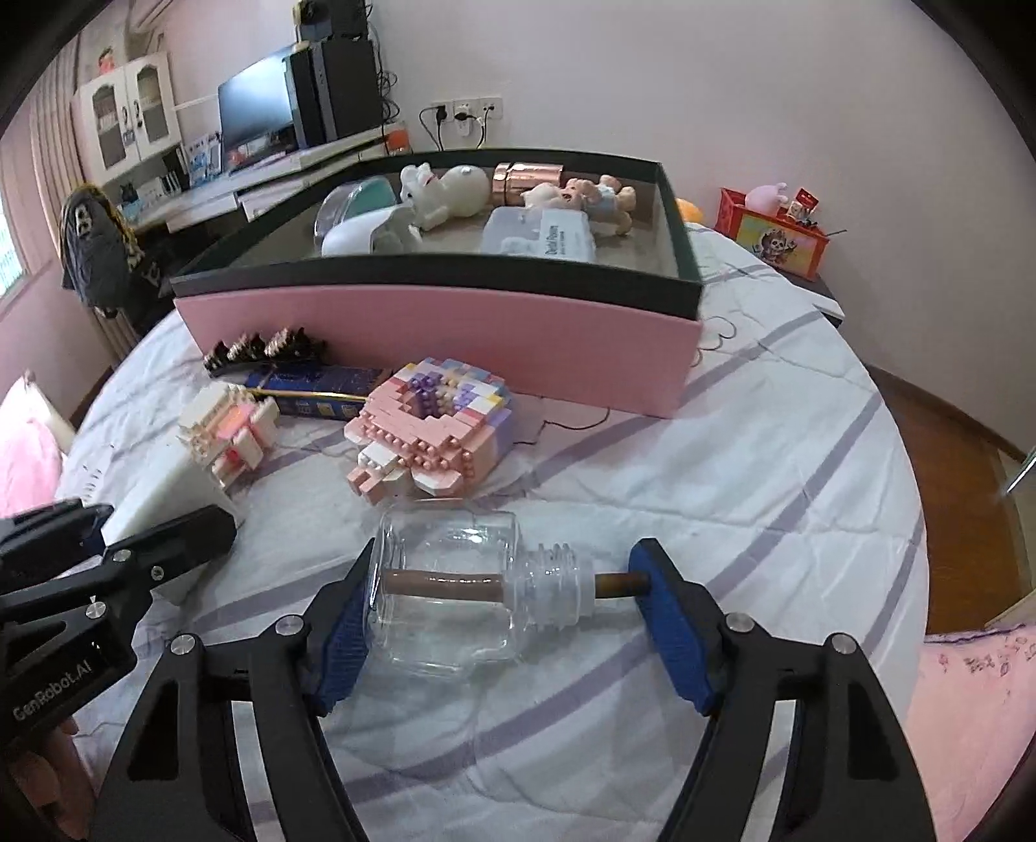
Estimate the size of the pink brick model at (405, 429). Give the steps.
True span ≈ 5.8 cm
Edges: (345, 435), (513, 421)
Span in the image = √((513 - 345)² + (435 - 421)²) = 169 px
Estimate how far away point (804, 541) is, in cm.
11.0
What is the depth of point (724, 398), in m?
0.154
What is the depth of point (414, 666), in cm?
9.3
